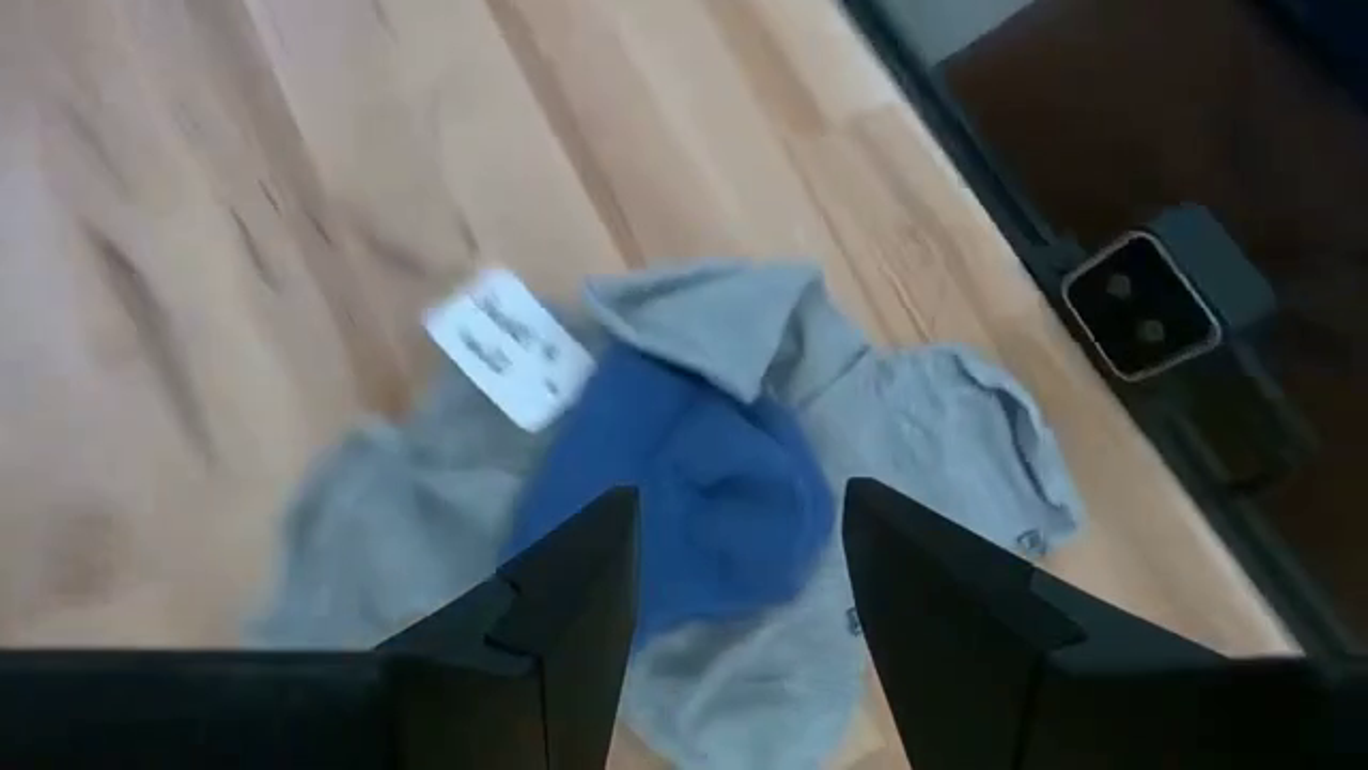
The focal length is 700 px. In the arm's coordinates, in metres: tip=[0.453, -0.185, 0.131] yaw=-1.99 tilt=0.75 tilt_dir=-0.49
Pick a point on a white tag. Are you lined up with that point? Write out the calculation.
White tag: at (520, 356)
Spot straight below the gripper: (706, 590)
Gap right in the picture ≈ -0.059 m
Gap up in the picture ≈ 0.073 m
Picture right, in the arm's axes = (cos(yaw), sin(yaw)) = (cos(-1.99), sin(-1.99)) = (-0.407, -0.913)
Picture up, in the arm's axes = (-sin(yaw), cos(yaw)) = (0.913, -0.407)
Move = gap right × picture right + gap up × picture up = -0.059 × (-0.407, -0.913) + 0.073 × (0.913, -0.407) = (0.091, 0.024) m
New position = tip + move = (0.453, -0.185) + (0.091, 0.024) = (0.544, -0.161) m
Length of the move = √(0.091² + 0.024²) = 0.094 m
Lined up (within 0.02 m)? 0.094 ≥ 0.02, so no
